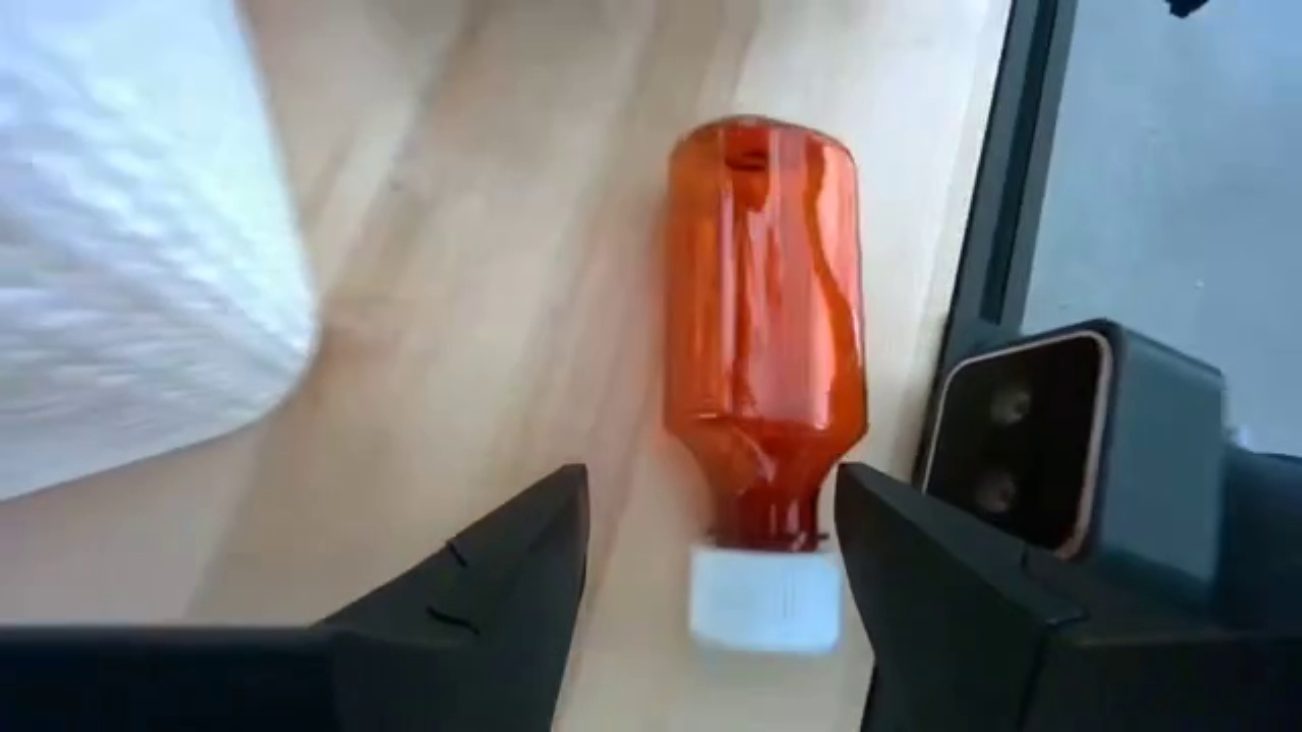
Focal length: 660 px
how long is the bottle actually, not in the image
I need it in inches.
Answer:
about 4.3 inches
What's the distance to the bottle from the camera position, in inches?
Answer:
about 5.2 inches
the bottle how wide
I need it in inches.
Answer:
about 1.7 inches
